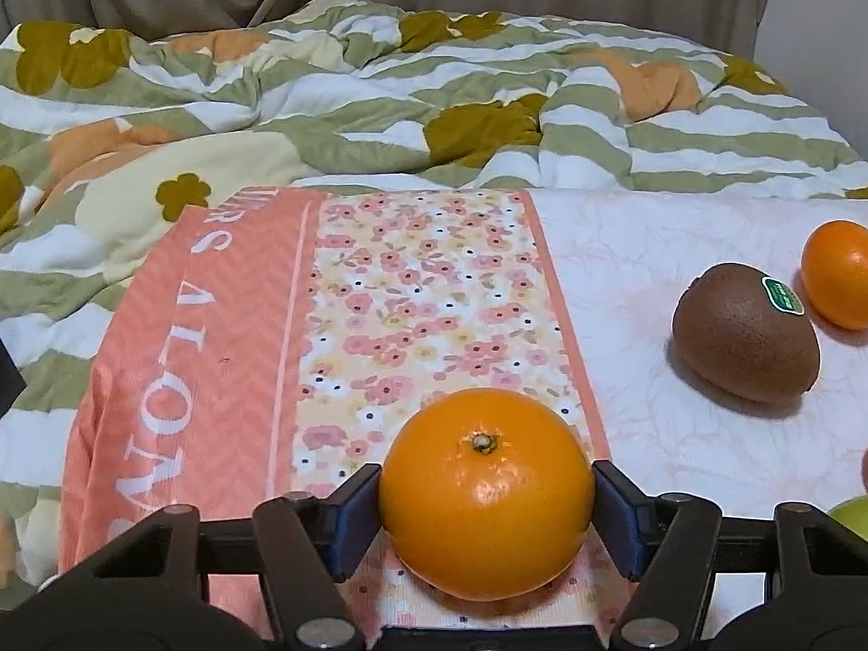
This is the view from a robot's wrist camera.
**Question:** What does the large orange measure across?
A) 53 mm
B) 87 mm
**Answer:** A

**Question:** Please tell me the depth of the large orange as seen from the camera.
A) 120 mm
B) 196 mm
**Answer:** A

